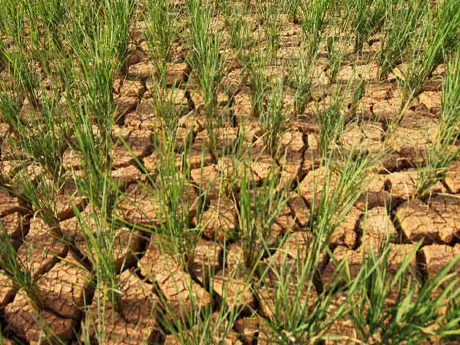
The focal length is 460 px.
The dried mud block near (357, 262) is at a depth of 38.7in.
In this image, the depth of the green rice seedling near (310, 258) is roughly 31.3in.
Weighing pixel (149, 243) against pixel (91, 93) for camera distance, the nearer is pixel (149, 243).
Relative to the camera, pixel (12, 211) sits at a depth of 45.6in.
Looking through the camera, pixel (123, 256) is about 40.1in away.
